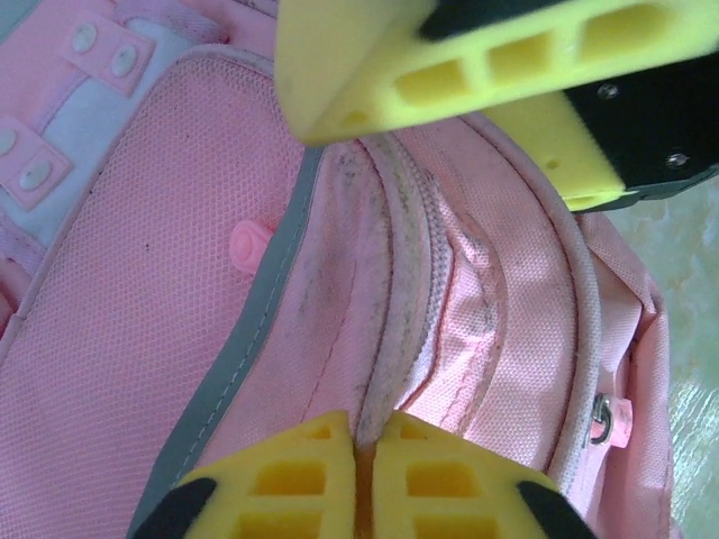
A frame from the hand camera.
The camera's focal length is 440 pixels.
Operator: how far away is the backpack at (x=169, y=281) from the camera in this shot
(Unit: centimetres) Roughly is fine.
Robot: 15 cm
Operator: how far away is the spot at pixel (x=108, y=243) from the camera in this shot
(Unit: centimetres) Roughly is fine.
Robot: 16 cm
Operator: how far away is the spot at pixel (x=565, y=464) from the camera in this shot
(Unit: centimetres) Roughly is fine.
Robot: 10 cm
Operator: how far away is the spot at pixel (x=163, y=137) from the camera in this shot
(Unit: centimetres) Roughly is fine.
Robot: 16 cm
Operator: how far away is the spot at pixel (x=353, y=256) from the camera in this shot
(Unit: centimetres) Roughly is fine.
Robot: 10 cm
